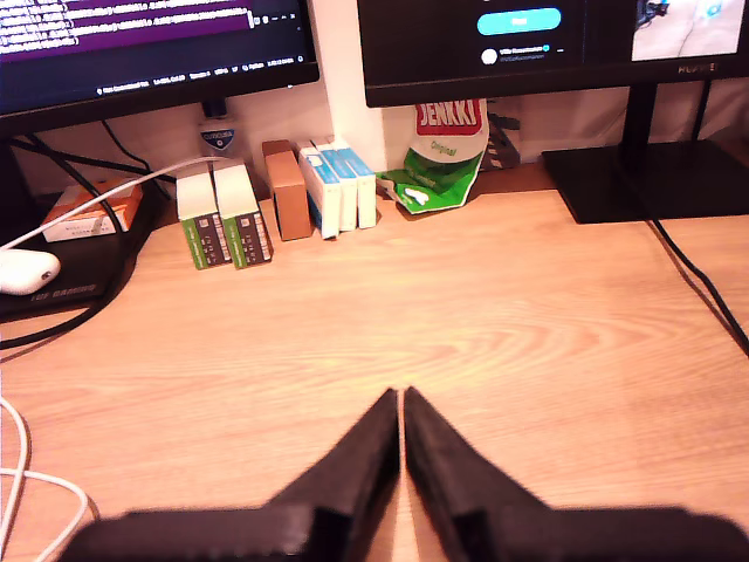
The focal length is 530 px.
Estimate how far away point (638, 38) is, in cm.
43.1
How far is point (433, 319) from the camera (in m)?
0.374
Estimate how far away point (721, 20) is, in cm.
42.1
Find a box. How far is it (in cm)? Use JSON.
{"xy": [287, 180], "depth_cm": 48.4}
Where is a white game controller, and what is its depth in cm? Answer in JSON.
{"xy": [27, 269], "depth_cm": 42.6}
